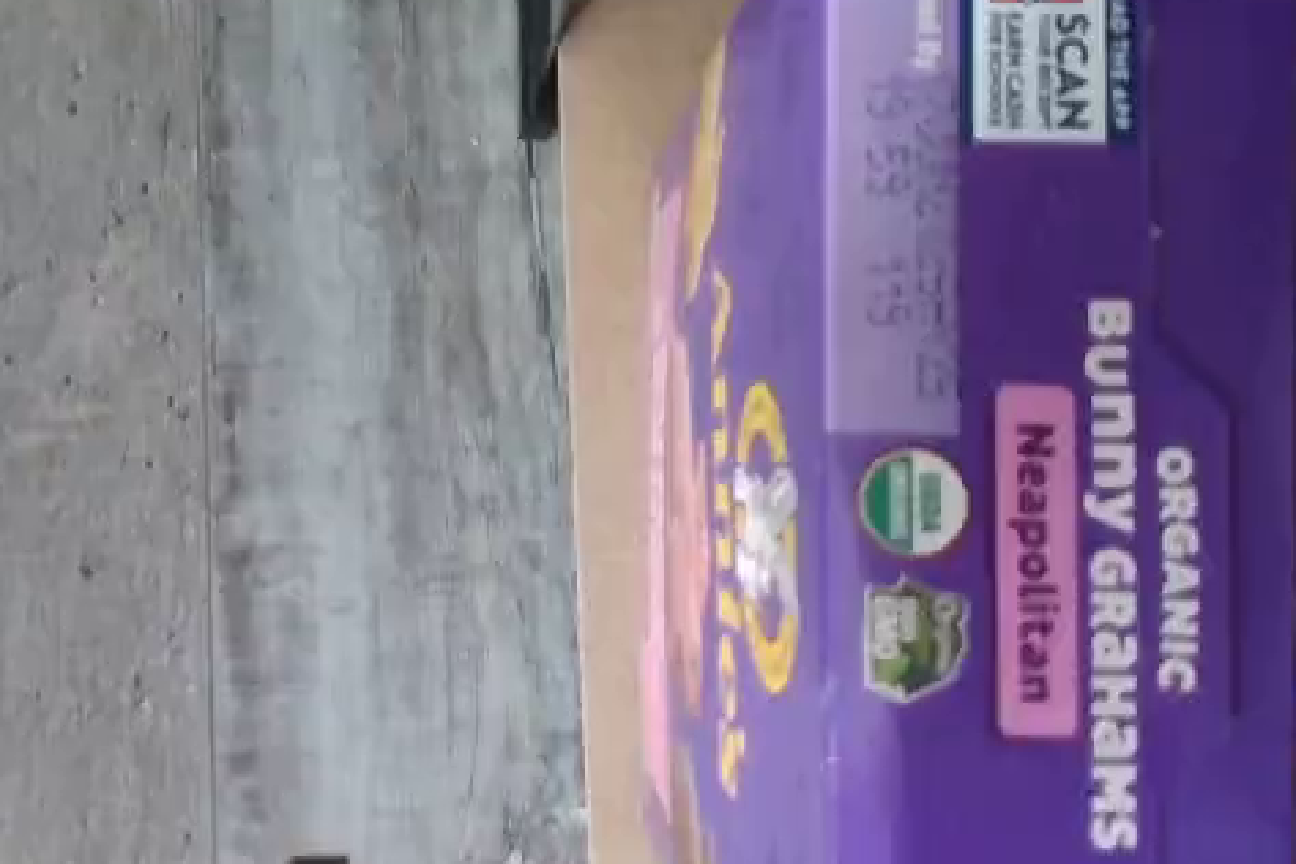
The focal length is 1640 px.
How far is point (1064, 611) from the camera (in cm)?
15.2
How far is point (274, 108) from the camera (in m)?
0.436
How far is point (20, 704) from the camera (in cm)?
41.1
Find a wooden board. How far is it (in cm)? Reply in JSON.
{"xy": [389, 455], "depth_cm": 42.4}
